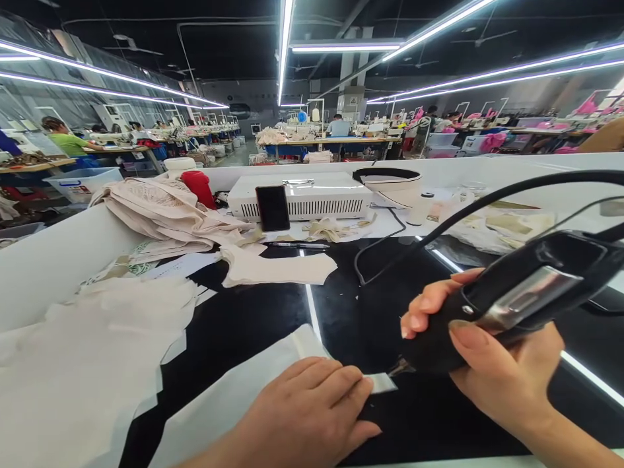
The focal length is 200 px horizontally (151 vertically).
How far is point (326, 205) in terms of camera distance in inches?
22.70

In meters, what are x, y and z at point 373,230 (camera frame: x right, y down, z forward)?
(0.156, -0.012, 0.552)

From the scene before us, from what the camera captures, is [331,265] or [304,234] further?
[304,234]

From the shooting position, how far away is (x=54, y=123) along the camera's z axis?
6.020ft

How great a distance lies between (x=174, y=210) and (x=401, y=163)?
720 millimetres

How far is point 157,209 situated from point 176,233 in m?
0.082

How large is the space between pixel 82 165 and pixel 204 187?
2.355 m

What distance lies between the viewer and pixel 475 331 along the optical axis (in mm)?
122

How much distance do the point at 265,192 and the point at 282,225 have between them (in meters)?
0.126

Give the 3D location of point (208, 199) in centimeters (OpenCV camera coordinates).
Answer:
(-32.7, -14.4, 61.3)

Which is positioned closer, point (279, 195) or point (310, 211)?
point (279, 195)

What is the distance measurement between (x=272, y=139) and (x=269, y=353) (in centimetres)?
320.6

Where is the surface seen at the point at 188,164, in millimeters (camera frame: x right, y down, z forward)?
(-406, -301, 633)

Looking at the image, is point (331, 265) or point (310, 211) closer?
point (331, 265)

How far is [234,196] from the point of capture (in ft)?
1.746

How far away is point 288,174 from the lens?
72.1 centimetres

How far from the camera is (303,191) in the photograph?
574 mm

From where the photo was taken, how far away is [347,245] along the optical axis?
1.661ft

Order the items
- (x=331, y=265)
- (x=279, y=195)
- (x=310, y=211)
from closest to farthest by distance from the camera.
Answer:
(x=331, y=265) < (x=279, y=195) < (x=310, y=211)

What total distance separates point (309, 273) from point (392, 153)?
12.349 ft

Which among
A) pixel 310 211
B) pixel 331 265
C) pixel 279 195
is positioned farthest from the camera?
pixel 310 211

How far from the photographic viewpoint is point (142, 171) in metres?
3.147

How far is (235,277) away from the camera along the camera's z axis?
0.347m
